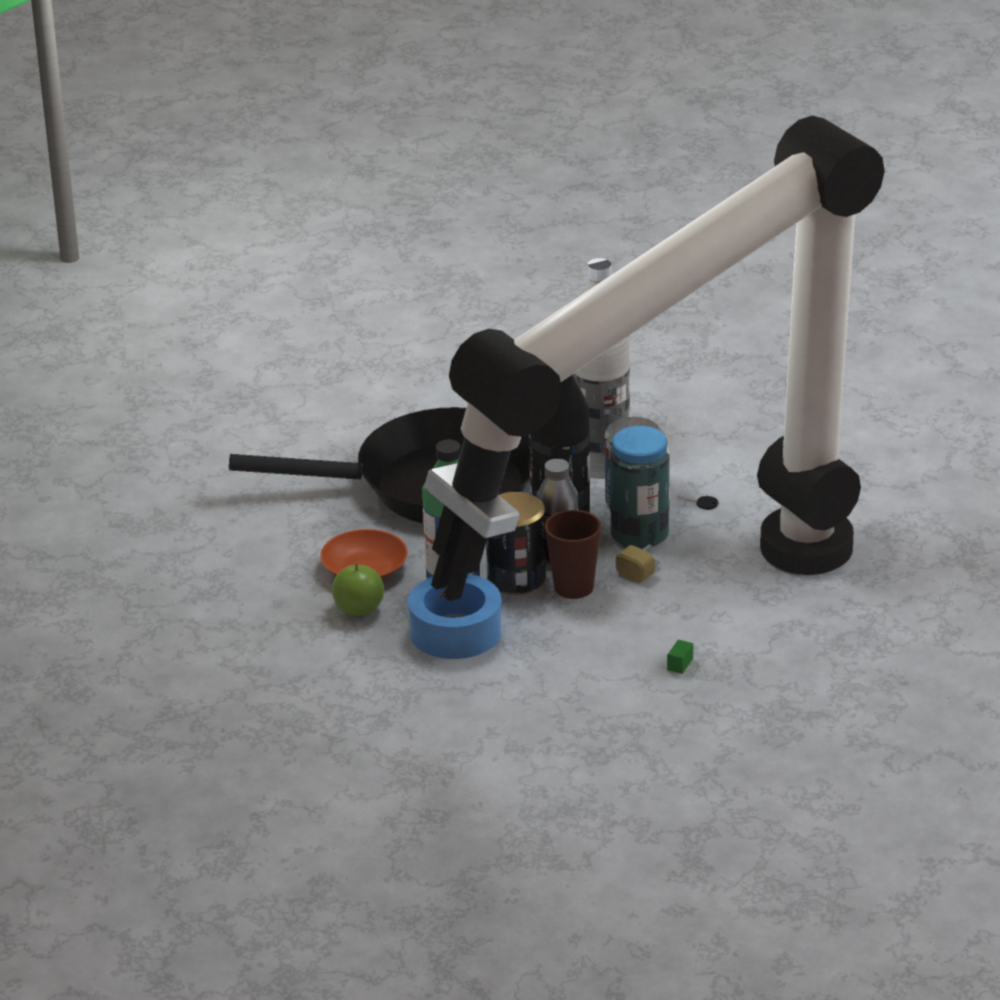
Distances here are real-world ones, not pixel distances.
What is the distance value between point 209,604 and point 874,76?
5.663 ft

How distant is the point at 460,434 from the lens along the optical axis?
169.69 inches

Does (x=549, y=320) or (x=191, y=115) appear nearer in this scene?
(x=549, y=320)

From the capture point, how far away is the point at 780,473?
401.0cm

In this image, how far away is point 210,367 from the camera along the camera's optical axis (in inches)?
177.12

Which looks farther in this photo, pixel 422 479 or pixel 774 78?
pixel 774 78

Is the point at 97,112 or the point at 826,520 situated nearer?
the point at 826,520

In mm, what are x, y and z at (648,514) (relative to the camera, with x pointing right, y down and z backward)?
(187, 18, -4068)

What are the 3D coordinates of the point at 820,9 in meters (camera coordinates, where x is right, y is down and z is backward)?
(0.537, -0.822, -5.417)

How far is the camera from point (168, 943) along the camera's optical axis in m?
3.498

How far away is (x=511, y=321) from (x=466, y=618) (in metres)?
0.789

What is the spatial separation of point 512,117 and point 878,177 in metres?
1.415

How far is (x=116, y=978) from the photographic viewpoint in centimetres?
345.3

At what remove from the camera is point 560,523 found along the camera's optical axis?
4.013 meters

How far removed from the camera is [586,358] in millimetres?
3640

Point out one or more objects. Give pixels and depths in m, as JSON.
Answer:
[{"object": "key", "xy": [702, 501], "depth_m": 4.184}, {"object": "cup", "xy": [573, 551], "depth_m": 3.965}]

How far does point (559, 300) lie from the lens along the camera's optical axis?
4.630 meters

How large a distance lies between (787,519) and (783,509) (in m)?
0.014
